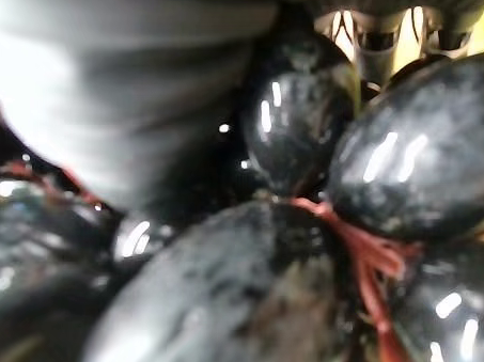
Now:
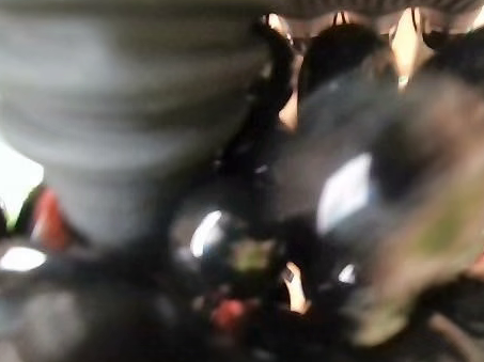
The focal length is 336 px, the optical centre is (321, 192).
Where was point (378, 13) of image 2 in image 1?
on the gripper
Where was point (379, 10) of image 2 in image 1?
on the gripper
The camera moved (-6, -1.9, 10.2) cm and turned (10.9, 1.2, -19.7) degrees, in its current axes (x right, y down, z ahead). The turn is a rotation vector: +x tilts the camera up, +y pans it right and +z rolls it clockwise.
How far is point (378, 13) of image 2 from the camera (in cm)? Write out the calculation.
Match in image 1: it moves with the camera, so can't triangulate
Estimated depth ≈ 8.0 cm
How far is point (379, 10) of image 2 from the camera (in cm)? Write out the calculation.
Match in image 1: it moves with the camera, so can't triangulate
Estimated depth ≈ 8.0 cm
